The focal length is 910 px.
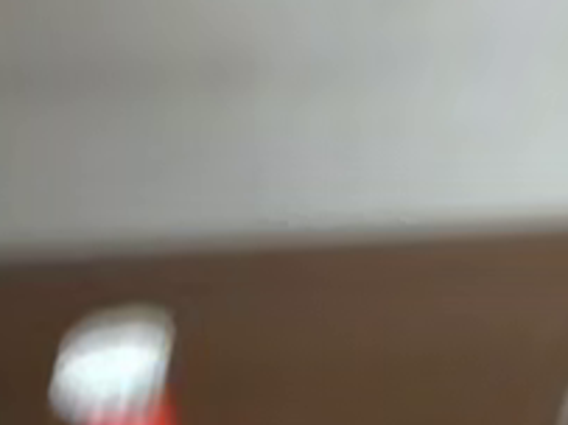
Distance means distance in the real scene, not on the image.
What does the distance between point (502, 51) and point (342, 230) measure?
17.3cm

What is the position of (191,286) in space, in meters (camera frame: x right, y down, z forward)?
(-0.058, 0.047, 0.625)

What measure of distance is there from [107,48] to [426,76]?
0.223m

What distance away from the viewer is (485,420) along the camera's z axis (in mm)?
449

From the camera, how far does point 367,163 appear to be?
2.140 ft

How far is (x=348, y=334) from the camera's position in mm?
541

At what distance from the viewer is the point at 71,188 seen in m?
0.703

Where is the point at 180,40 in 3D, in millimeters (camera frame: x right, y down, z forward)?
(-70, -120, 641)

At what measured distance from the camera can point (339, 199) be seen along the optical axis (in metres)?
0.668

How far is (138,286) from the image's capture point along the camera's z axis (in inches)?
25.07

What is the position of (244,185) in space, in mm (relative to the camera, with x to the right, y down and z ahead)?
(-26, -20, 677)

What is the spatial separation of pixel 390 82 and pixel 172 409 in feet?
0.855

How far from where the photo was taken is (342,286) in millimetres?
594

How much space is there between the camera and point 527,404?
45.7 cm

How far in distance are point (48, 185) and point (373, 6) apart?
276 millimetres

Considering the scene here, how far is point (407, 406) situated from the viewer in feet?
1.548
